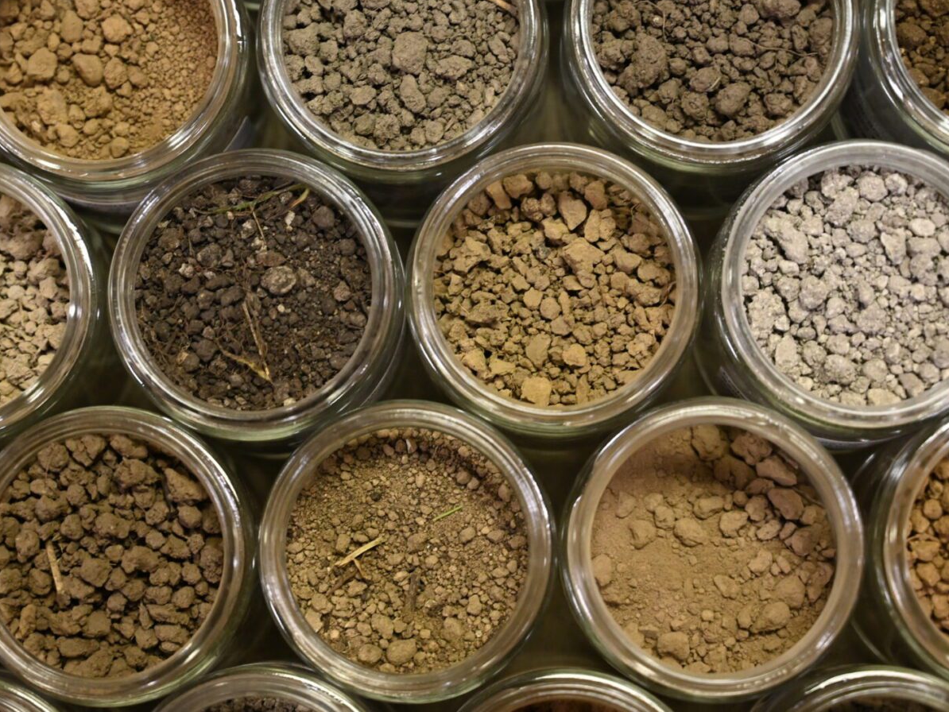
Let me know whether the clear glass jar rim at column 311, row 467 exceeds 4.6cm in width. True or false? True
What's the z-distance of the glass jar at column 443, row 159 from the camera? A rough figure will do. 45cm
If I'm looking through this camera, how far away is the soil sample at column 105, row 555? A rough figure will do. 46cm
